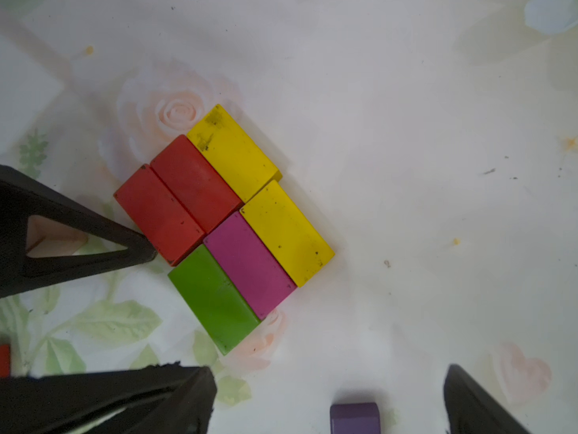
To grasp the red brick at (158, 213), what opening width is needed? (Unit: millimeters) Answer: It measures about 29 millimeters.
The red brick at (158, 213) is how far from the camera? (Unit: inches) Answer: The camera is 6.8 inches from the red brick at (158, 213).
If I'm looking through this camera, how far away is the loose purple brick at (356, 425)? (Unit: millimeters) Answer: It's about 156 millimeters away.
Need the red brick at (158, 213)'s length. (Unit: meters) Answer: Around 0.062 meters long.
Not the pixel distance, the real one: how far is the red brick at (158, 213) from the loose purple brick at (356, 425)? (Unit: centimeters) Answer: Straight line: 17.3 centimeters.
